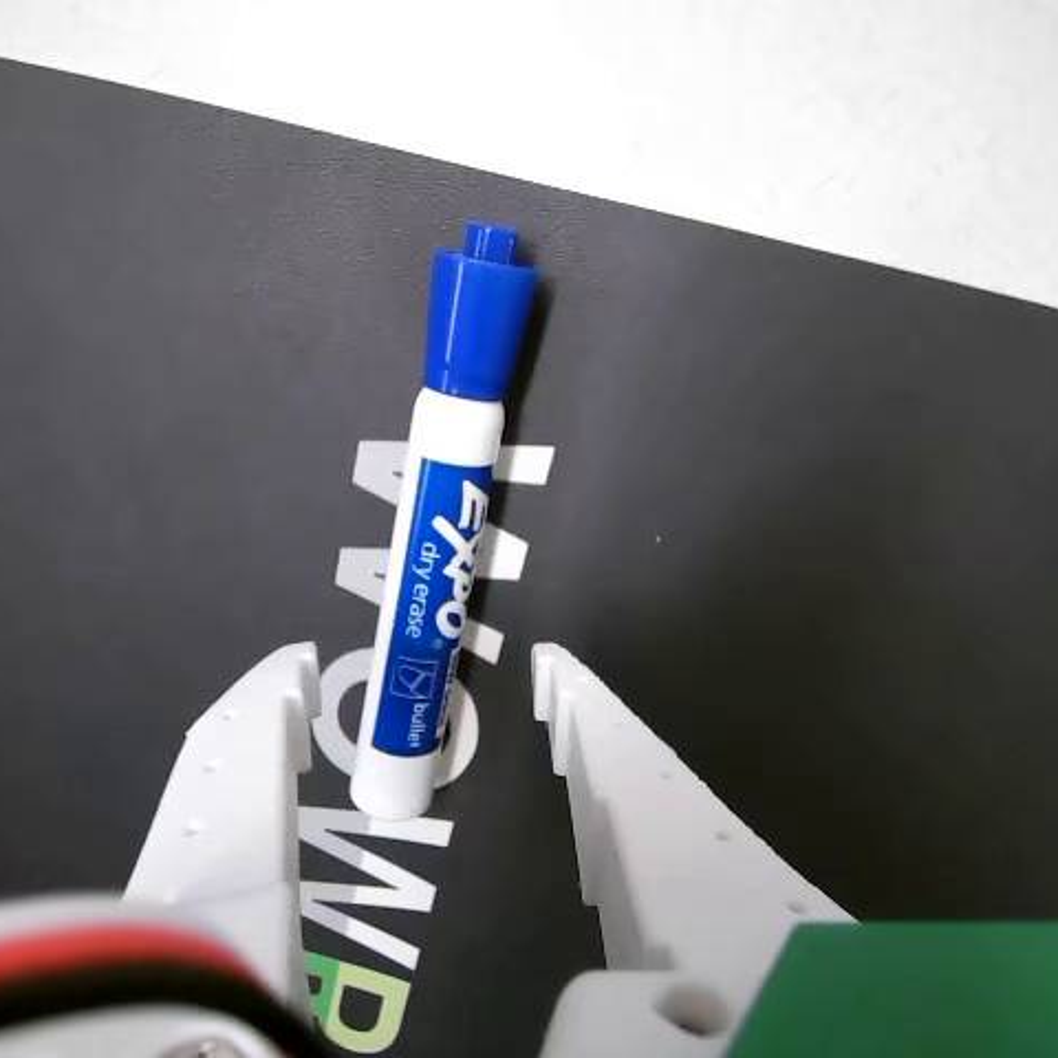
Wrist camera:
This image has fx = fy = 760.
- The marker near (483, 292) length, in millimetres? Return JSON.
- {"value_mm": 125}
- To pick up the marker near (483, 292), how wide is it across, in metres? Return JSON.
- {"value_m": 0.016}
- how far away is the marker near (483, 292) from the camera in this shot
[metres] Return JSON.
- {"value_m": 0.131}
